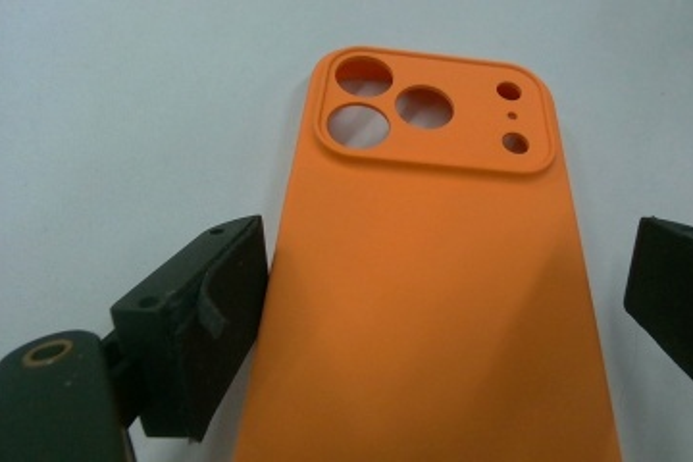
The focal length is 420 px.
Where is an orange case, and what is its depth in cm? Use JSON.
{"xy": [428, 360], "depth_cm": 7.9}
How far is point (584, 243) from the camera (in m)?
0.118
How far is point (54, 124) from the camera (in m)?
0.120
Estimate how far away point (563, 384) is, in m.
0.079
